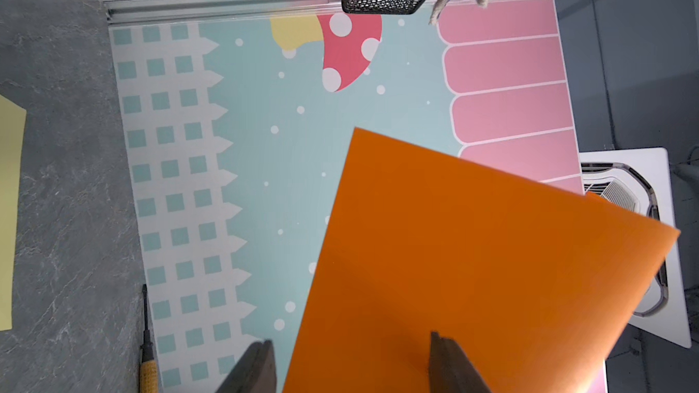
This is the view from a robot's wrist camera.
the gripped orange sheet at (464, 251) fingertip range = 1.8 inches
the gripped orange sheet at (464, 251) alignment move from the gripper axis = right 1.4 inches; up 0.8 inches
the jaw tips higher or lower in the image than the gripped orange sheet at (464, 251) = lower
